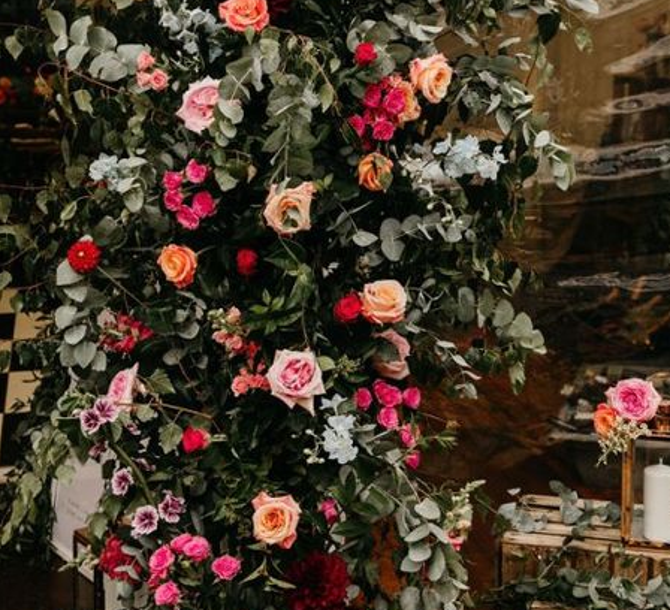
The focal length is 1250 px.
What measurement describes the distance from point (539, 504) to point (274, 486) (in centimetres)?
98

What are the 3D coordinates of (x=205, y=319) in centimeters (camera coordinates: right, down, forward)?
(-22, 2, 212)

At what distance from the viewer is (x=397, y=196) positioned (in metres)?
2.16

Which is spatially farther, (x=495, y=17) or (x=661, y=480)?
(x=661, y=480)

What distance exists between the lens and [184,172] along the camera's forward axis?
6.68 feet

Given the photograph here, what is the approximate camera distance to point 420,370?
2316 millimetres

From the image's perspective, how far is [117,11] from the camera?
2.20m

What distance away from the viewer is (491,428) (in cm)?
386

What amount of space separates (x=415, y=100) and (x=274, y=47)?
0.26m

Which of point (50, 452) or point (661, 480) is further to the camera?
point (661, 480)

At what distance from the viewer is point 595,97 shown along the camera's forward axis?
3.44 meters

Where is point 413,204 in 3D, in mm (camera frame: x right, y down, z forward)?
(136, -175, 2162)

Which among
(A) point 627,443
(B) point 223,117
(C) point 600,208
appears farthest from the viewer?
(C) point 600,208

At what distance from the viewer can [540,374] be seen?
3.77m

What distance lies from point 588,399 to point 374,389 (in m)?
1.70

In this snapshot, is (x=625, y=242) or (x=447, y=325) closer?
(x=447, y=325)

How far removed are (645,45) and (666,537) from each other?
1457 mm

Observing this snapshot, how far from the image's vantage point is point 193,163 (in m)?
2.02

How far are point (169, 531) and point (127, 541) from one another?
0.11 meters

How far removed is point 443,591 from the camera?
211cm

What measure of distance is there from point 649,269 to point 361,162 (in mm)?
1752

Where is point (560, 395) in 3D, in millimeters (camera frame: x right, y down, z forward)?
(674, 271, 3718)

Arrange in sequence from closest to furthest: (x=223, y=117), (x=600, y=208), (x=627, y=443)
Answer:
(x=223, y=117) → (x=627, y=443) → (x=600, y=208)
